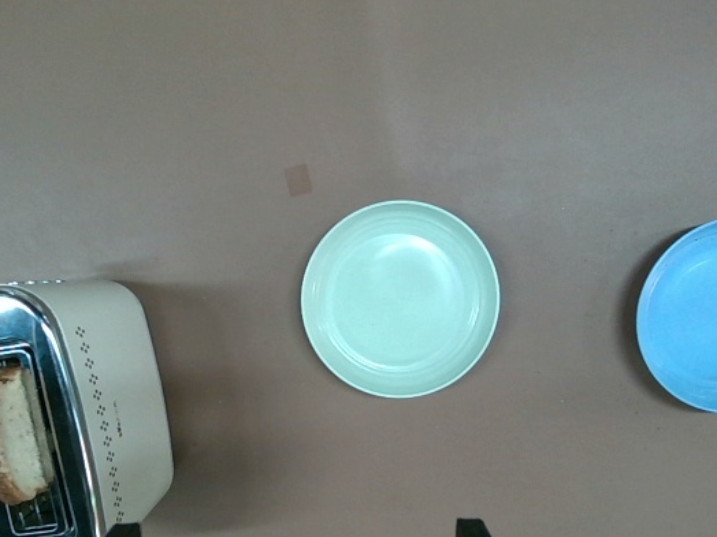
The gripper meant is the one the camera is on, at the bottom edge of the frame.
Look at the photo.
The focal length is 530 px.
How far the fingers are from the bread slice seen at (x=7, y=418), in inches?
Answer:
Roughly 11.8 inches.
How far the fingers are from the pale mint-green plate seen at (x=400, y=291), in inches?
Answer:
Roughly 16.1 inches.
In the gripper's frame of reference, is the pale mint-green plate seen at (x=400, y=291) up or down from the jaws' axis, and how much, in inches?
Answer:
Up by 2.8 inches.
